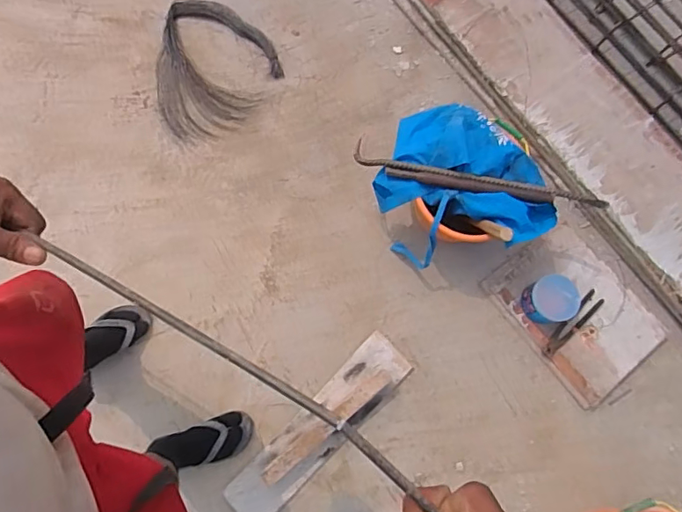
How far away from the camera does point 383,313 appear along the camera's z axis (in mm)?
1452

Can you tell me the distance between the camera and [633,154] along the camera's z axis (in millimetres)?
1545

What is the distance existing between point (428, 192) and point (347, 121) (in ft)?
1.528

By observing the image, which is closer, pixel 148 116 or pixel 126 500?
pixel 126 500

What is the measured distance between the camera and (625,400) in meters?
1.436

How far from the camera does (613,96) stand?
5.241 feet

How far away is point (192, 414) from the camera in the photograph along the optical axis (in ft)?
4.447

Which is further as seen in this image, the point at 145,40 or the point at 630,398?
the point at 145,40

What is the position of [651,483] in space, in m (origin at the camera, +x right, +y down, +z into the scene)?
(0.879, 0.643, 1.418)

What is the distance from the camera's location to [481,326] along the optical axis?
1.454 m

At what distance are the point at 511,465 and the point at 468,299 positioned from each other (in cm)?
46.6

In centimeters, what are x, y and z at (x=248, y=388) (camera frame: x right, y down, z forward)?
(-25.6, 36.5, 138.2)

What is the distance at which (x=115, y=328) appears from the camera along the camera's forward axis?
4.396 feet

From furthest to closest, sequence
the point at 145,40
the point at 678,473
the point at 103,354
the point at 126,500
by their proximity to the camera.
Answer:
the point at 145,40, the point at 678,473, the point at 103,354, the point at 126,500

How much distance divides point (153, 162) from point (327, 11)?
30.29 inches

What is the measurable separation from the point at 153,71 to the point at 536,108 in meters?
1.210

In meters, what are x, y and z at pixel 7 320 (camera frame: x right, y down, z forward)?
(-0.423, 0.082, 0.636)

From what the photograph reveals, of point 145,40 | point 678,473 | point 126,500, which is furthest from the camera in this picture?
point 145,40

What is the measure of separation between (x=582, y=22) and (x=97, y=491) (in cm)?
188.7

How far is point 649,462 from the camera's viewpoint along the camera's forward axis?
4.668ft

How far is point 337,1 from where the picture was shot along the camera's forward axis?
1700 mm

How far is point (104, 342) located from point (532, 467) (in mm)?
1201

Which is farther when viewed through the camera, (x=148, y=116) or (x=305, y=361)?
(x=148, y=116)
